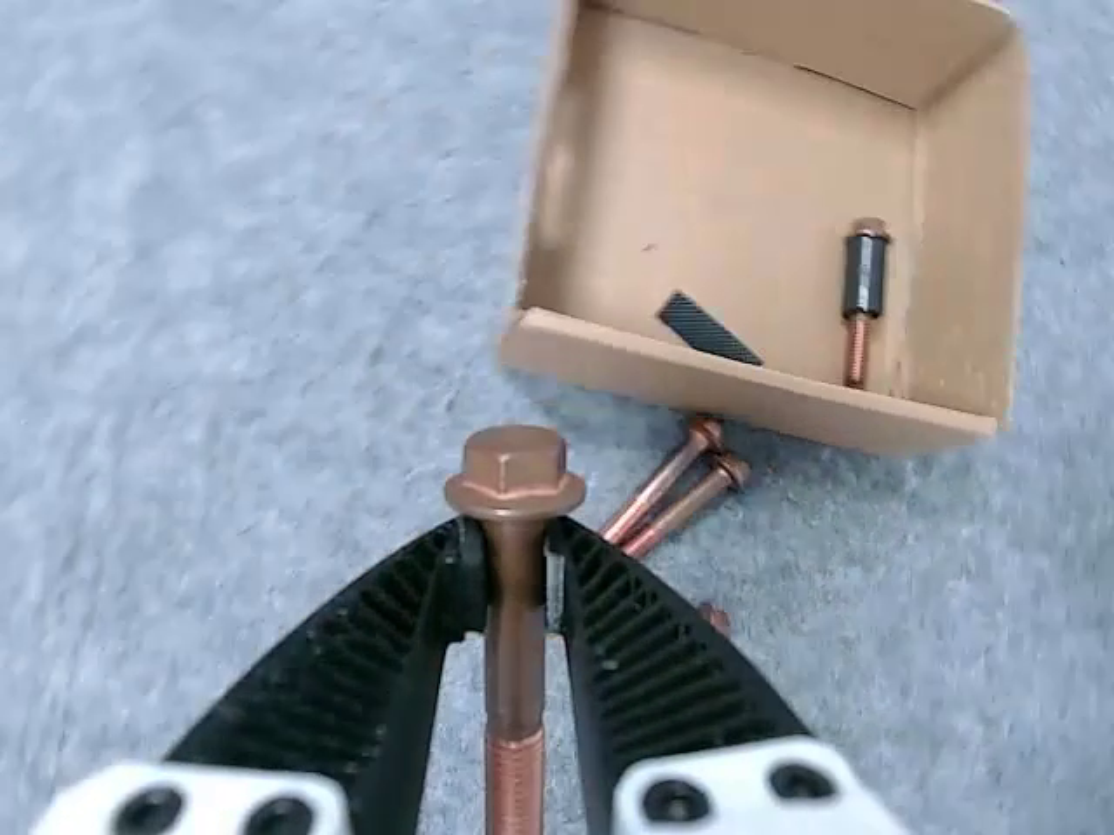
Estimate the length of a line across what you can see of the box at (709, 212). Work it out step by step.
Real size ≈ 19.0 cm
Endpoints: (532, 202), (1021, 232)
Apparent size = √((1021 − 532)² + (232 − 202)²) = 490 px
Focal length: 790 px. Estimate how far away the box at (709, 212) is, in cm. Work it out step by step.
Distance = focal length × real size ÷ apparent size = 790 × 19.0 ÷ 490 = 30.6 cm
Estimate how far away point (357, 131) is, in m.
0.334
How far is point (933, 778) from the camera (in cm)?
32.0
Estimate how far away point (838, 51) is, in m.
0.359
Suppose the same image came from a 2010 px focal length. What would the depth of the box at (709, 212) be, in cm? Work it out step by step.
Distance = focal length × real size ÷ apparent size = 2010 × 19.0 ÷ 490 = 77.9 cm
